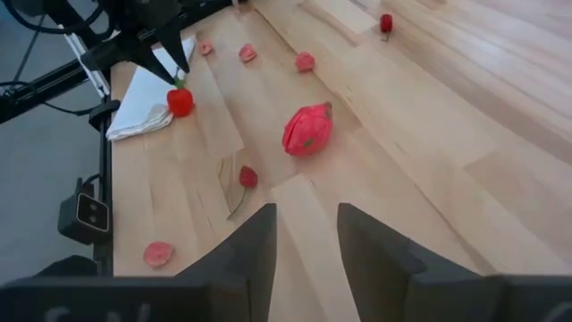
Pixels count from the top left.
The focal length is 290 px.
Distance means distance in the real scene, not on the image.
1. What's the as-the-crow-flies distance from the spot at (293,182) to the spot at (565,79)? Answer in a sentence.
A straight line from the spot at (293,182) to the spot at (565,79) would be 31.3 cm long.
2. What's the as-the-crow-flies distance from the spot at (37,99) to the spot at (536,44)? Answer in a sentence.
A straight line from the spot at (37,99) to the spot at (536,44) would be 89.8 cm long.
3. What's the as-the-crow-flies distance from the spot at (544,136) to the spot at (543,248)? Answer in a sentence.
A straight line from the spot at (544,136) to the spot at (543,248) would be 11.7 cm long.
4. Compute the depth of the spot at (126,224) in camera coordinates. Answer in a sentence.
The z-distance from the camera to the spot at (126,224) is 36.7 cm.
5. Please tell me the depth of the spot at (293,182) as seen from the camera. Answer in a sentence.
The spot at (293,182) lies at roughly 33.2 cm from the camera.
